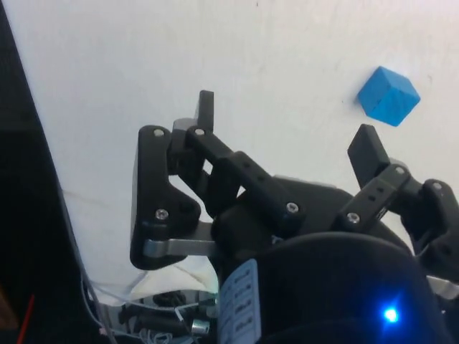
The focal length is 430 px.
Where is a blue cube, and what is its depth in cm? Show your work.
Position in the image: (387, 94)
Opposite edges: (367, 81), (408, 113)
Size in the image = √((408 - 367)² + (113 - 81)²) = 52 px
Real size ≈ 6.9 cm
Distance = focal length · real size / size in the image = 430 · 6.9 / 52 = 57.1 cm
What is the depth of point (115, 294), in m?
0.91
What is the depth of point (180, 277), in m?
0.89
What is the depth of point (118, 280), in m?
0.89
